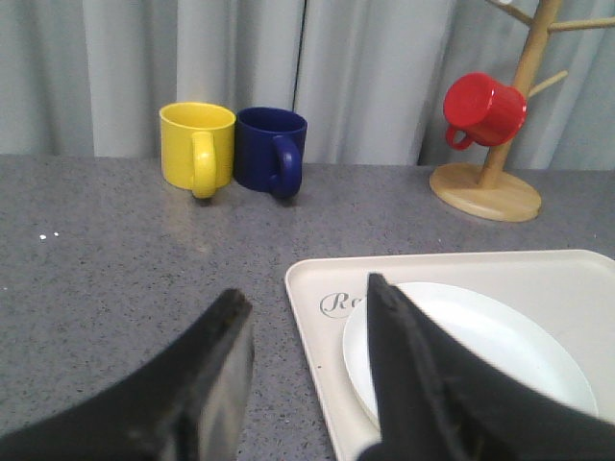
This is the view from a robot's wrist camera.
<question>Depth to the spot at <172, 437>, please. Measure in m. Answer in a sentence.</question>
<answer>The distance from the camera to the spot at <172, 437> comes out to 0.063m.</answer>
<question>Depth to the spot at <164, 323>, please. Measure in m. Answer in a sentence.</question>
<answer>The distance from the camera to the spot at <164, 323> comes out to 0.381m.</answer>
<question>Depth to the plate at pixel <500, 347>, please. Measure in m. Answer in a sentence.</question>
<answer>The distance from the camera to the plate at pixel <500, 347> comes out to 0.399m.</answer>
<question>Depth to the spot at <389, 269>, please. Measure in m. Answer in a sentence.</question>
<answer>The distance from the camera to the spot at <389, 269> comes out to 0.477m.</answer>
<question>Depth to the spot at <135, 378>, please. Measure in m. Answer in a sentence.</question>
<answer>The distance from the camera to the spot at <135, 378> comes out to 0.076m.</answer>
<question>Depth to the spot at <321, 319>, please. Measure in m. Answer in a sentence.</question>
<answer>The distance from the camera to the spot at <321, 319> comes out to 0.404m.</answer>
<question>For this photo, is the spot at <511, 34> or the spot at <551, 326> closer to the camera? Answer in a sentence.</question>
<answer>Of the spot at <511, 34> and the spot at <551, 326>, the one in front from the camera's view is the spot at <551, 326>.</answer>
